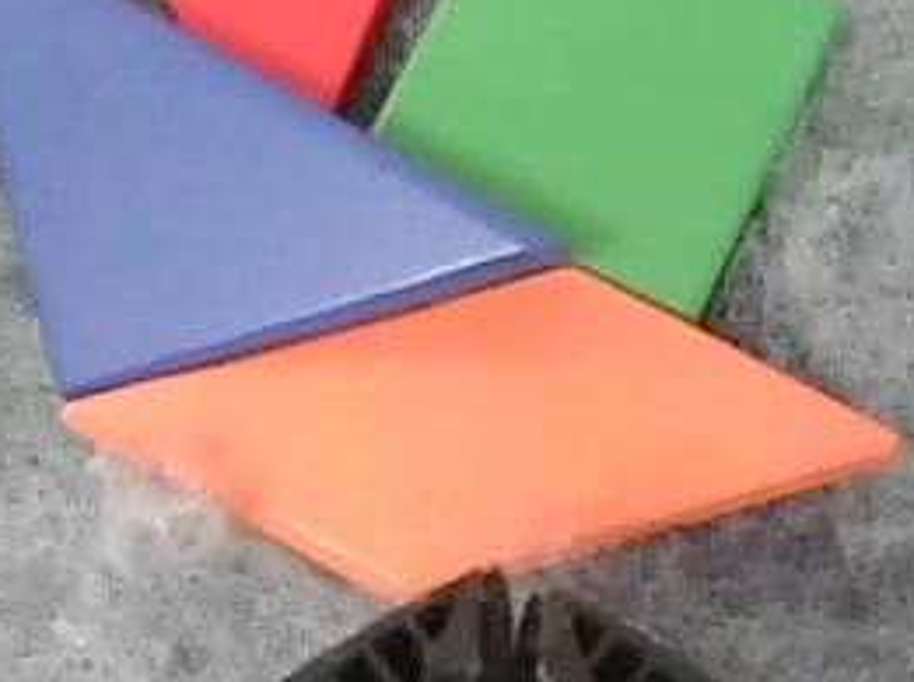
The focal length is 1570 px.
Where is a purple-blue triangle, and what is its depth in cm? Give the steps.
Pixel: (204, 218)
Edges: (70, 392), (253, 70)
Apparent size = √((253 - 70)² + (392 - 70)²) = 370 px
Actual size ≈ 3.3 cm
Depth = focal length × actual size / apparent size = 1570 × 3.3 / 370 = 14.0 cm
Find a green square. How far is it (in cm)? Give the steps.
Pixel: (611, 71)
Edges: (441, 1), (767, 163)
Apparent size = √((767 - 441)² + (163 - 1)²) = 364 px
Actual size ≈ 3.5 cm
Depth = focal length × actual size / apparent size = 1570 × 3.5 / 364 = 15.1 cm
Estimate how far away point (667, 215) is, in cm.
14.7
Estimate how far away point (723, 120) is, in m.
0.149
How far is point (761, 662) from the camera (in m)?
0.146
